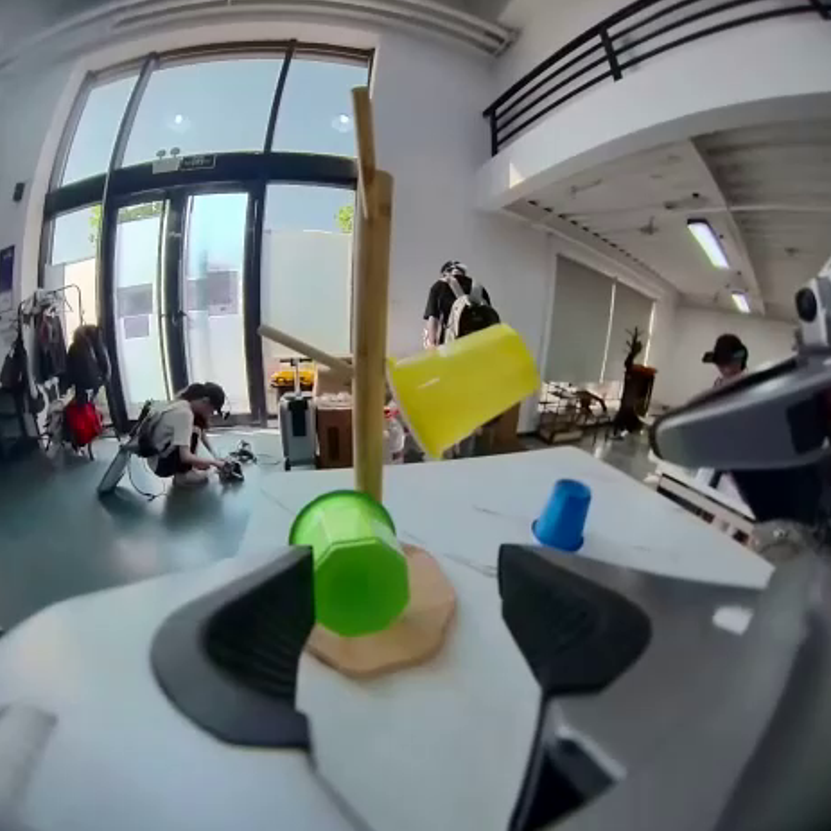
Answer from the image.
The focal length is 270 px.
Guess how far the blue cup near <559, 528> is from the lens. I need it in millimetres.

297 mm

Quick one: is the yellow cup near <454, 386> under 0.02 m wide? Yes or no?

no

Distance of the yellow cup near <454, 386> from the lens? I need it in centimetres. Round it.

15 cm

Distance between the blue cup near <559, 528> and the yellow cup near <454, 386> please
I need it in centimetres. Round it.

27 cm

